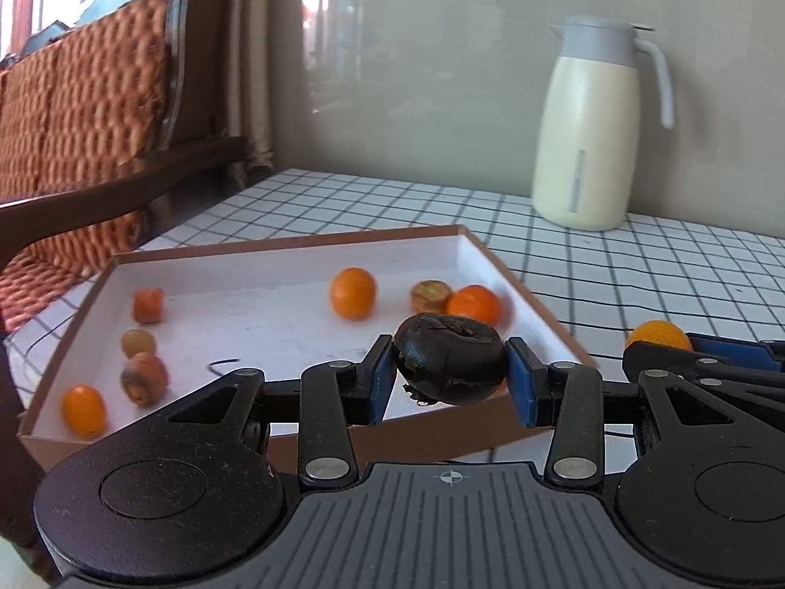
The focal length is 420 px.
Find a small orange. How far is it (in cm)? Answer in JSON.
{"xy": [353, 289], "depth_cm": 30.8}
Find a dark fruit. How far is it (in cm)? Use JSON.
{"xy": [453, 360], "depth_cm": 12.7}
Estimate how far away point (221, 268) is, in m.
0.328
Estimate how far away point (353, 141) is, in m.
0.703
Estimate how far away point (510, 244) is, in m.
0.478
